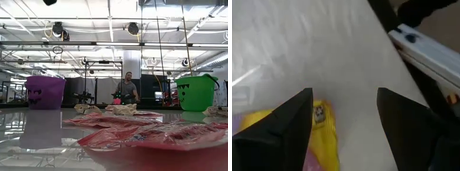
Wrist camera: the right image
Q1. The yellow packet near (322, 131), relative to the gripper: left side or right side?
A1. left

Q2. Tell me how much farther the gripper must advance to line up with the yellow packet near (322, 131). (in m)
A2. 0.021 metres

Q3. How big a vertical shift, in the tool frame, aims the gripper at the yellow packet near (322, 131)? (in m)
A3. 0.039 metres down

